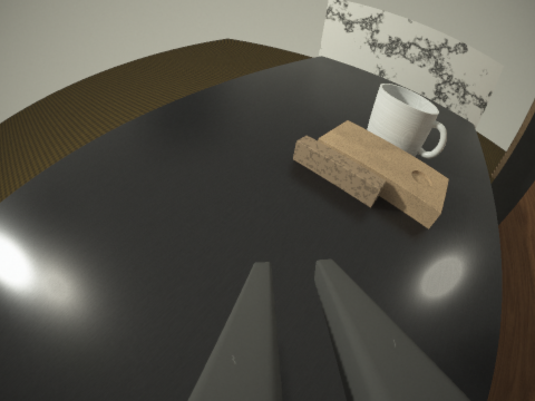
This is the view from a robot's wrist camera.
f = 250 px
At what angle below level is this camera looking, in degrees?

roughly 46 degrees

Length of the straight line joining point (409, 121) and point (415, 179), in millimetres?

roughly 78 millimetres

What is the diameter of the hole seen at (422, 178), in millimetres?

roughly 29 millimetres

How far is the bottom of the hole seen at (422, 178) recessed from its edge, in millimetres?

roughly 5 millimetres

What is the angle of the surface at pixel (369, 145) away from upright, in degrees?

roughly 90 degrees

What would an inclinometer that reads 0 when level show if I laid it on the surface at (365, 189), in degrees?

roughly 90 degrees

